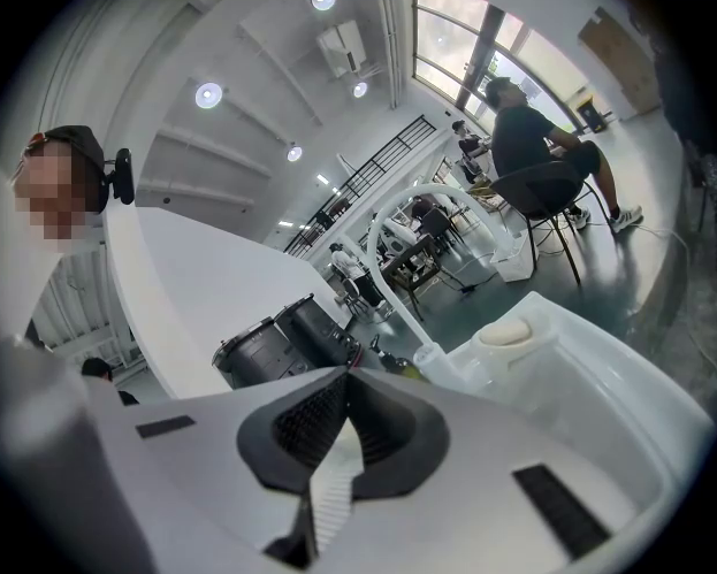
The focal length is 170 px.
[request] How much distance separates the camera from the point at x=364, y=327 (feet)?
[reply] ~10.3 feet.
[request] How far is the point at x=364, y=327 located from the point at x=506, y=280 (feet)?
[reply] ~7.9 feet.
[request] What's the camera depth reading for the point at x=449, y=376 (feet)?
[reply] ~0.9 feet.
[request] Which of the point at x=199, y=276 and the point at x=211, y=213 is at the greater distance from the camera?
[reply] The point at x=211, y=213.
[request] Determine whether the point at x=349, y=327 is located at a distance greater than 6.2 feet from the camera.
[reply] Yes.
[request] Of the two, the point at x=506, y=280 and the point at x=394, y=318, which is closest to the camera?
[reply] The point at x=506, y=280.
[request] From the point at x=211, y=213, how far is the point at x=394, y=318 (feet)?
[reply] ~22.7 feet.
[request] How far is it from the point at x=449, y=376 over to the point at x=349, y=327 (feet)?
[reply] ~12.1 feet.
